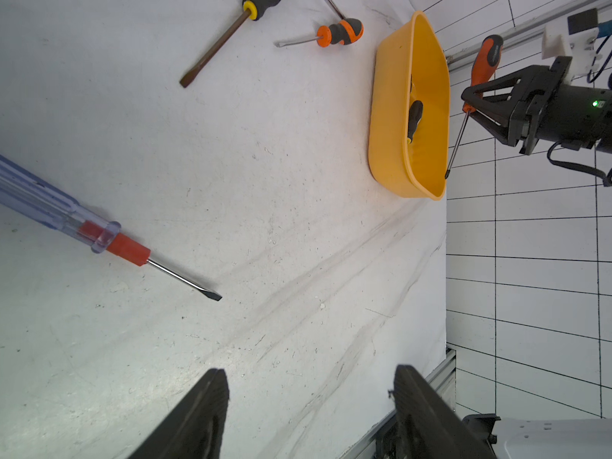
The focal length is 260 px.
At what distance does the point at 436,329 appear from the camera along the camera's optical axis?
595mm

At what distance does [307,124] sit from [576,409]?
28.53 inches

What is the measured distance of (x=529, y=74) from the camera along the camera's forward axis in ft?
0.941

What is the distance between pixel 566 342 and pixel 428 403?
2.271ft

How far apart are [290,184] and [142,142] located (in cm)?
13.9

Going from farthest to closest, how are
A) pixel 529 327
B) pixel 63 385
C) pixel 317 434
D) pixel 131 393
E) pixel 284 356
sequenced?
pixel 529 327
pixel 317 434
pixel 284 356
pixel 131 393
pixel 63 385

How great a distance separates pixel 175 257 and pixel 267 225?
8.9 cm

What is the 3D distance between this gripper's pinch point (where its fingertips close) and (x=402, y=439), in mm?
38

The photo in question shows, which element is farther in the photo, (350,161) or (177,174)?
(350,161)

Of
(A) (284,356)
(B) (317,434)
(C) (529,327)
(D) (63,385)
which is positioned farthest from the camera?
(C) (529,327)

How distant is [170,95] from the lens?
189mm

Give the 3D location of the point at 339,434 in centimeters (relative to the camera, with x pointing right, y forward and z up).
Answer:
(4.3, 33.4, -24.8)

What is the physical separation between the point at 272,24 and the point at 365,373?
1.403 feet

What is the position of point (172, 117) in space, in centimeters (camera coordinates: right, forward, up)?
(-9.9, 19.0, 7.8)

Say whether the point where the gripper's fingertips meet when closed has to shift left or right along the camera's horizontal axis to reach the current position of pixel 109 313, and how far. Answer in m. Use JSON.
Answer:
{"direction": "left", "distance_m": 0.124}

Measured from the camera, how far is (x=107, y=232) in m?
0.149

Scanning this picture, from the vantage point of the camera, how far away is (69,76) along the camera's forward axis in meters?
0.149

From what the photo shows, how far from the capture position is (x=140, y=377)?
17.4 cm

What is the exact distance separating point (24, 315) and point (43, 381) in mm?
36

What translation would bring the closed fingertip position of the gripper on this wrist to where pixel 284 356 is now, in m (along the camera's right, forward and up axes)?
(-0.020, 0.173, -0.073)

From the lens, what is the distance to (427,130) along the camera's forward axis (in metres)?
0.463

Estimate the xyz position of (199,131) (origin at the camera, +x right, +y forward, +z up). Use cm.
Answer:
(-8.5, 20.4, 7.4)

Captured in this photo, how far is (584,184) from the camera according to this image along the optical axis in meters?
0.526

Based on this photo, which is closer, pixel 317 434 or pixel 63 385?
pixel 63 385

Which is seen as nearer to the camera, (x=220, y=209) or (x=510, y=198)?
(x=220, y=209)

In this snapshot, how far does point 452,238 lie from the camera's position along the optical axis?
0.683m

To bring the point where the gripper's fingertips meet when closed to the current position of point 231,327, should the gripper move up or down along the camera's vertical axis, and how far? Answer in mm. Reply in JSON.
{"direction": "down", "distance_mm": 30}
